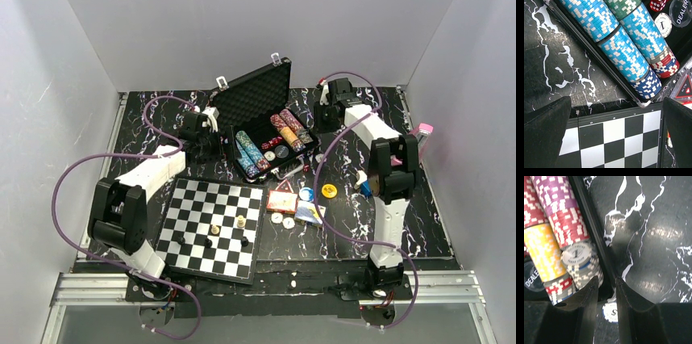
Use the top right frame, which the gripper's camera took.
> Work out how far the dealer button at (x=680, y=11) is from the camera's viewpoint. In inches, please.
10 inches
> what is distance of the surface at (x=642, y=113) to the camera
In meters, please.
0.26 meters
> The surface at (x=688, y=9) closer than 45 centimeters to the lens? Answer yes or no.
yes
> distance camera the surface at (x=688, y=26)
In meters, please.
0.27 meters
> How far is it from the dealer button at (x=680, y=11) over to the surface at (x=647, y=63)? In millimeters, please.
124 millimeters
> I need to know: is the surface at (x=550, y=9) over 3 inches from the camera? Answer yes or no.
yes
